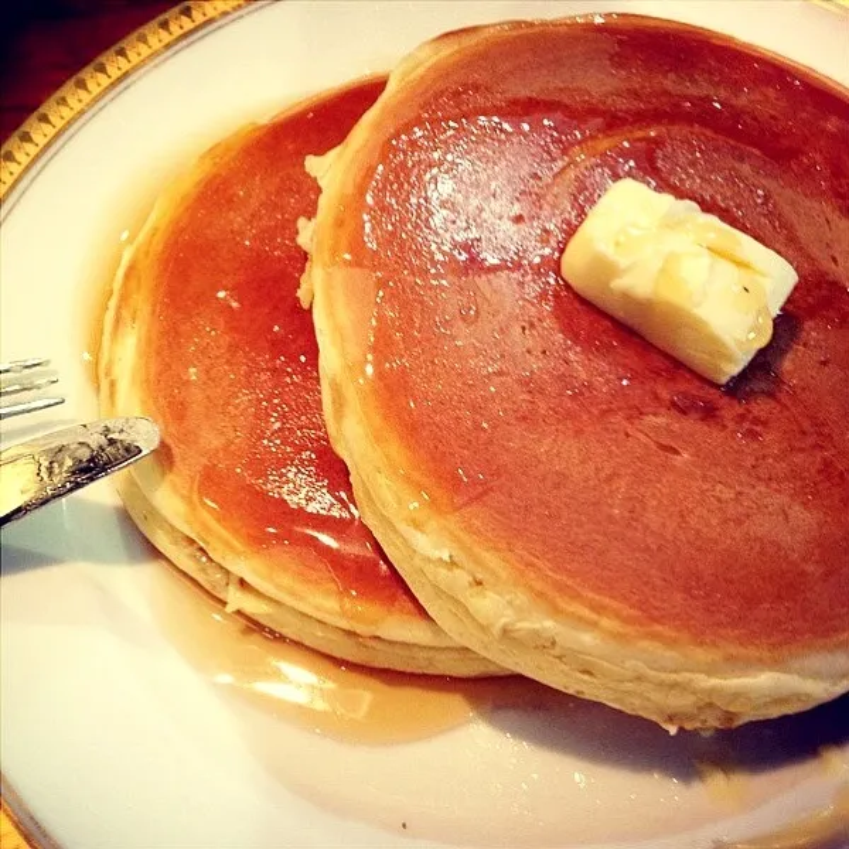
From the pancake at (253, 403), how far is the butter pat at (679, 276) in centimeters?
8.9cm.
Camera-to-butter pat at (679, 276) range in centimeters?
26.3cm.
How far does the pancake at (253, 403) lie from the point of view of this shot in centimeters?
28.7cm.
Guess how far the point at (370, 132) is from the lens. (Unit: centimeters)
28.7cm.
